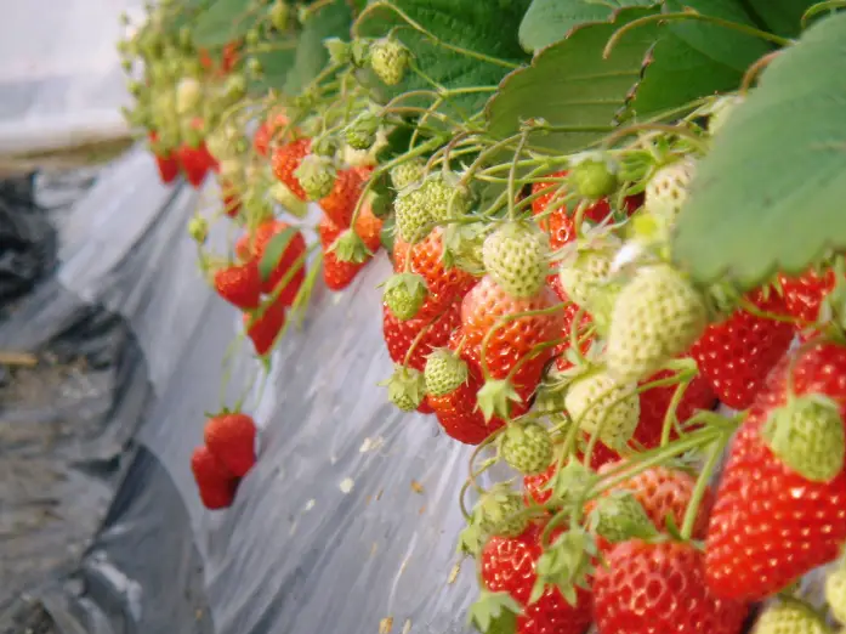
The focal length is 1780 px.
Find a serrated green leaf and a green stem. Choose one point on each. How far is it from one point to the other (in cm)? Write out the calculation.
Serrated green leaf: pixel (574, 85), depth ≈ 52.0 cm
Green stem: pixel (691, 17), depth ≈ 44.1 cm
Difference across the image ≈ 2.8 cm
Depth difference = 52.0 − 44.1 = 7.9 cm
Straight-line distance = √(difference across the image² + depth difference²) = √(2.8² + 7.9²) = 8.4 cm
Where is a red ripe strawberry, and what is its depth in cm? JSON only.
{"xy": [801, 507], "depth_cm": 35.6}
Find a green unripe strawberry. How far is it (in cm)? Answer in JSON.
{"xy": [653, 322], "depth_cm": 32.8}
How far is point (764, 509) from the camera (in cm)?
36.1
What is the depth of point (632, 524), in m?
0.40
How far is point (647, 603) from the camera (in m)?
0.41
